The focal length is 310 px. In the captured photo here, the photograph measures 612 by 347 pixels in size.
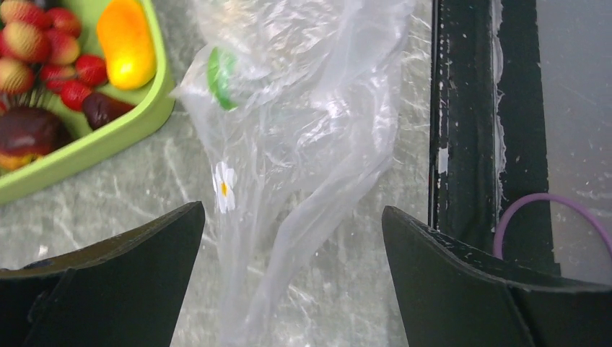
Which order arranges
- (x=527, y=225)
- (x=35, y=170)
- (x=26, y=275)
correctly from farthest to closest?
(x=527, y=225)
(x=35, y=170)
(x=26, y=275)

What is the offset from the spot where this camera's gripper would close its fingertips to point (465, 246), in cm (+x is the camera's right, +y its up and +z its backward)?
(5.7, -0.5, 5.1)

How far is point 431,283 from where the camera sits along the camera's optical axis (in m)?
0.092

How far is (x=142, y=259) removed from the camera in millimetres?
95

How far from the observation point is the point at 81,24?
382 millimetres

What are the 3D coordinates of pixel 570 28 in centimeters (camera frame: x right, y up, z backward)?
(32.3, 17.9, -37.6)

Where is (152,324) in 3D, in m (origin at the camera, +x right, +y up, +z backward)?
(-0.050, -0.049, -0.101)

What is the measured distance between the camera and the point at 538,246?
323 mm

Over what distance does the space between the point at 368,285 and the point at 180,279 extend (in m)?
0.248

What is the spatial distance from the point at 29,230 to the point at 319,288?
1.130 ft

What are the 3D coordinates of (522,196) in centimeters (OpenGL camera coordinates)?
(23.6, -2.3, -33.5)

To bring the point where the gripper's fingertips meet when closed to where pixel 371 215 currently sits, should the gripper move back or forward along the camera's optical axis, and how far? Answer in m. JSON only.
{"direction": "forward", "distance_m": 0.196}

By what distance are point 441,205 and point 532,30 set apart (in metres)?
0.250

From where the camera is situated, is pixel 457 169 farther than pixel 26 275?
Yes

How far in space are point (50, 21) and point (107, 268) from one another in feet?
1.360

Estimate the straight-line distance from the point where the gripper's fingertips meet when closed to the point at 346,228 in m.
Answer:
0.205

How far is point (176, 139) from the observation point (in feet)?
1.236

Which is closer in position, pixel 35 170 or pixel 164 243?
pixel 164 243

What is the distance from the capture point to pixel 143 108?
0.299 m

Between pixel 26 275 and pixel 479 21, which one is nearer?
pixel 26 275

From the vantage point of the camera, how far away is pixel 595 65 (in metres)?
0.364

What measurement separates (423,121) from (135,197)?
0.351 metres

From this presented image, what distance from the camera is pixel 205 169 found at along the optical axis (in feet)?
1.203

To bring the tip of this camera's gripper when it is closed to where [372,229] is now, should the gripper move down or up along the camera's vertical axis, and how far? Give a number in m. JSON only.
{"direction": "down", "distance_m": 0.042}

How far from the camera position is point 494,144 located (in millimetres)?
351

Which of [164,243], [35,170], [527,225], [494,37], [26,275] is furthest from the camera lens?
[494,37]

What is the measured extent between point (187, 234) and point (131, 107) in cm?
30.0
